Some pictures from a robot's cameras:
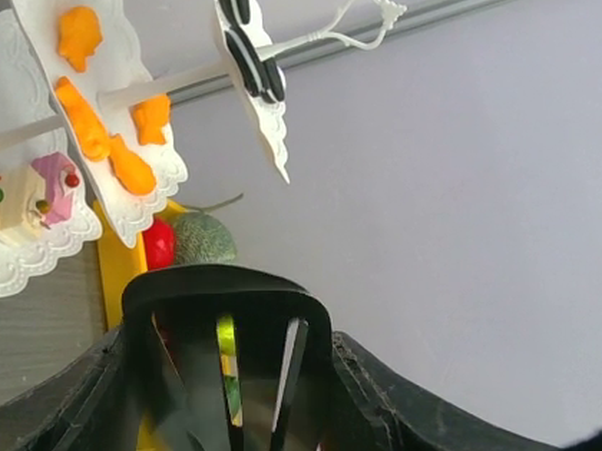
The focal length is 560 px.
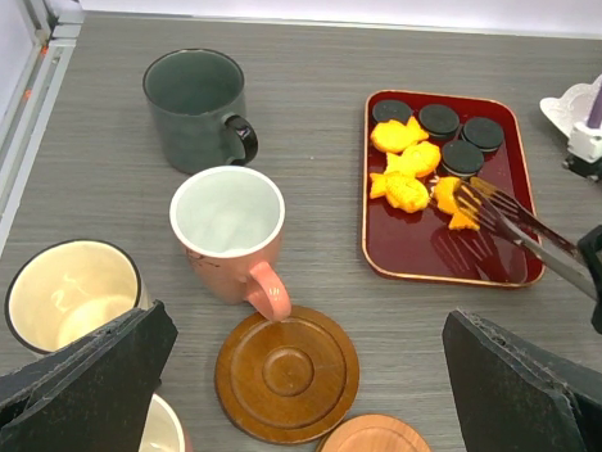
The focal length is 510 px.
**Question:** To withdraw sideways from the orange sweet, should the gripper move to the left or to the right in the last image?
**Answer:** Left

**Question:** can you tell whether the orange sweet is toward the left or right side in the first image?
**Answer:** Left

